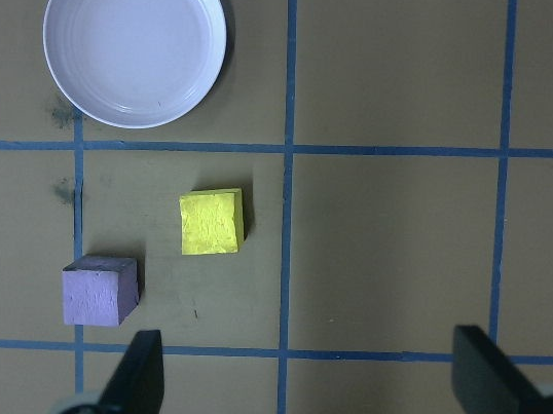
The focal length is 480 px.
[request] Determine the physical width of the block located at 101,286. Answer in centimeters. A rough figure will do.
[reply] The real width of the block located at 101,286 is roughly 8 centimeters.
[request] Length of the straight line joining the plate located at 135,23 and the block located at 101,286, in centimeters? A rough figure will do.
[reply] The real-world distance between the plate located at 135,23 and the block located at 101,286 is approximately 29 centimeters.
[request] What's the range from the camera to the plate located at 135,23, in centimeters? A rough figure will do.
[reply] Seen from the camera, the plate located at 135,23 lies at a depth of 53 centimeters.
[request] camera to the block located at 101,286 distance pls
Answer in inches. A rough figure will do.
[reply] The distance from the camera to the block located at 101,286 is 19 inches.
